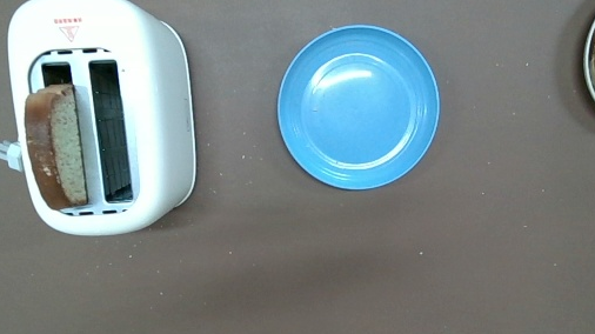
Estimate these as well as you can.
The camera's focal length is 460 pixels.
Input: Measured horizontally, which side edge of the photo is a longer distance from the toaster: left or right?
(A) right
(B) left
Output: (A) right
Input: Mirror this picture across its horizontal midline: is the toaster now right or left of centre?
(A) right
(B) left
Output: (B) left
